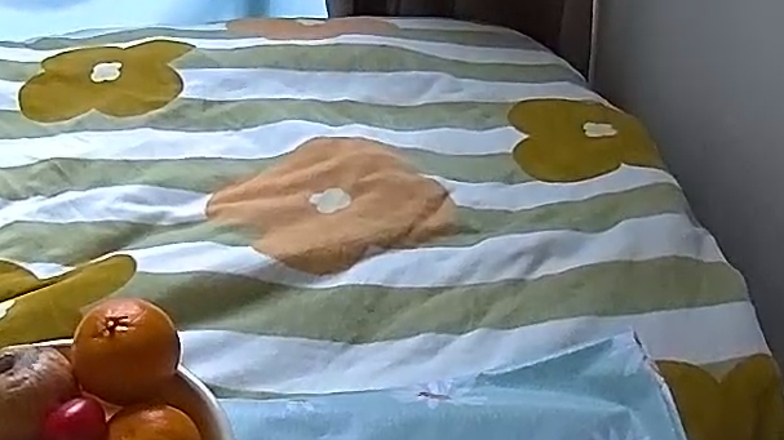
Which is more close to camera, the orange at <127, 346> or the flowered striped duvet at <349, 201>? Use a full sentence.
When the orange at <127, 346> and the flowered striped duvet at <349, 201> are compared by distance to the camera, the closer is the orange.
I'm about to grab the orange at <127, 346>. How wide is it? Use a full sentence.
To fit around the orange at <127, 346>, the fingers should spread 0.060 m.
